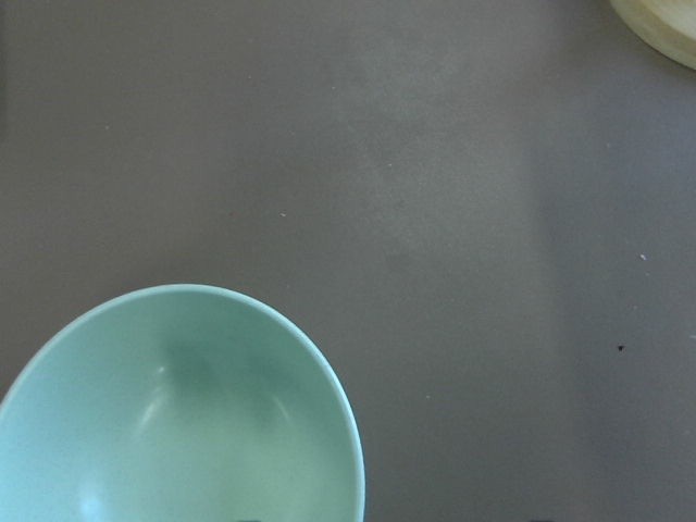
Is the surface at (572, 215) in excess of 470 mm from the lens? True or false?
False
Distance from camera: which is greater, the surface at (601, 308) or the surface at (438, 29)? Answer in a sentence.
Of the two, the surface at (601, 308) and the surface at (438, 29), the farther is the surface at (438, 29).
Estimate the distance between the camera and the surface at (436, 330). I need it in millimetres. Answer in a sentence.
Judging by eye, the surface at (436, 330) is 226 mm from the camera.
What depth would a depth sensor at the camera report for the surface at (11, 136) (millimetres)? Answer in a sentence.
The surface at (11, 136) appears at a camera distance of 278 mm.
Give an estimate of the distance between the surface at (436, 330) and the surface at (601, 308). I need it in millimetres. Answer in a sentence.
The surface at (601, 308) lies at a distance from the surface at (436, 330) of about 73 mm.
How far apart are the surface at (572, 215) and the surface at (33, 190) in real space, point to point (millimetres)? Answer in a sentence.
Measured in 3D, the distance from the surface at (572, 215) to the surface at (33, 190) is 275 mm.
